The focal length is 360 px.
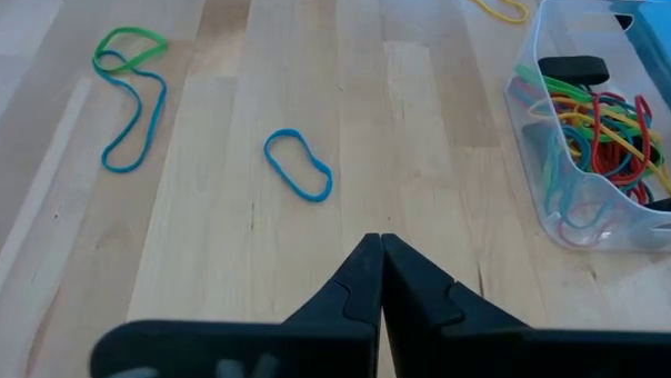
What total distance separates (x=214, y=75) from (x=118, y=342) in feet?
1.089

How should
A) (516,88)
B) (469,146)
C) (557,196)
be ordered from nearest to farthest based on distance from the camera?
(557,196)
(469,146)
(516,88)

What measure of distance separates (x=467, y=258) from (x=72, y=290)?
0.269 meters

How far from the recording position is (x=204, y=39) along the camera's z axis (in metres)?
0.354

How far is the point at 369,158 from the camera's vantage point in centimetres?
29.7

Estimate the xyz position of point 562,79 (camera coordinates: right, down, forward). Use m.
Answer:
(0.205, -0.099, 0.320)

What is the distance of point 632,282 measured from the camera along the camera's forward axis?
25.8 centimetres

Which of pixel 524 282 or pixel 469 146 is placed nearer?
pixel 524 282

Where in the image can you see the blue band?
(298, 165)

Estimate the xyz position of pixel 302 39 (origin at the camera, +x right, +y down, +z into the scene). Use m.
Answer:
(-0.033, -0.150, 0.362)

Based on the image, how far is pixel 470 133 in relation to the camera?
31.6 centimetres

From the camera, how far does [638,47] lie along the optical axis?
0.386m

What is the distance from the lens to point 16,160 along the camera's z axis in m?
0.276

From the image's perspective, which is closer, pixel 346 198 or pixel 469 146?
pixel 346 198

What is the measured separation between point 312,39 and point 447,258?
24.9 centimetres

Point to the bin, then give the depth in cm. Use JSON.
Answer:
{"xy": [590, 130], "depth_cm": 27.9}

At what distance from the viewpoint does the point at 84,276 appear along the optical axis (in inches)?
9.36

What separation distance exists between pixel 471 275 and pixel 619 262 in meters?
0.117

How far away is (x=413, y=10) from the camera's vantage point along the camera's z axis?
0.396 meters
